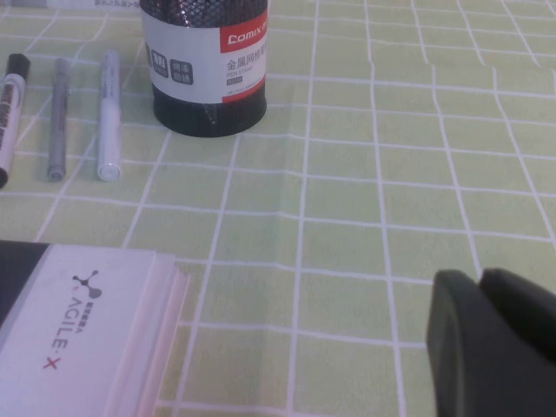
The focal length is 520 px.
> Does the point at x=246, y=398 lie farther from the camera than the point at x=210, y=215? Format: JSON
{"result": false}
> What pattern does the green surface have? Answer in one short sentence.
It has a grid of pale lines forming squares.
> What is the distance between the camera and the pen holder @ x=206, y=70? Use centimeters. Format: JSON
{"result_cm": 32.6}
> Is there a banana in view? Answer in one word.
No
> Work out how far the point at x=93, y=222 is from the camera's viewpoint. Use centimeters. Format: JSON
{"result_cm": 29.8}
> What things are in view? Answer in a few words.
Pens, a pen holder, a white box, a checked surface, a dark gripper
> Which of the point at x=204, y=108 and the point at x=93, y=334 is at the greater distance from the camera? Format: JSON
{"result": "point at x=204, y=108"}
